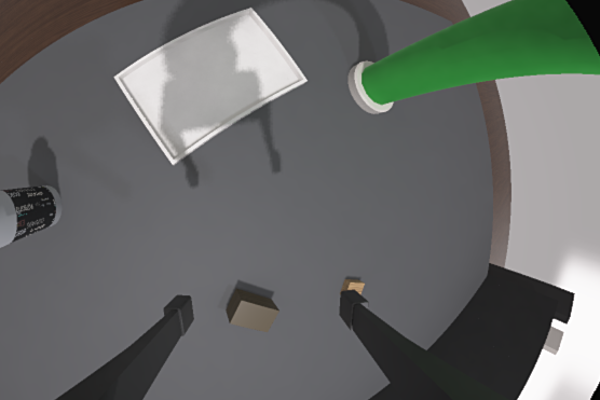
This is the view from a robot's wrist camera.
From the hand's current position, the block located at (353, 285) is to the right.
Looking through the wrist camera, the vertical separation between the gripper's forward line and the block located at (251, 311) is 72 mm down.
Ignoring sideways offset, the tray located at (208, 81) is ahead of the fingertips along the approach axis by 127 mm.
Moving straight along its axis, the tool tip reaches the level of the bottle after 10 mm.
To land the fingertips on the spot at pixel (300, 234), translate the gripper 50 mm right, 22 mm up and 194 mm forward.
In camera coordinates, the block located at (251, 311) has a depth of 274 mm.
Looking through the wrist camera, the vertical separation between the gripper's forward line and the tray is 213 mm up.
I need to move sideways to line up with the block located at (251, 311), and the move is 16 mm left.
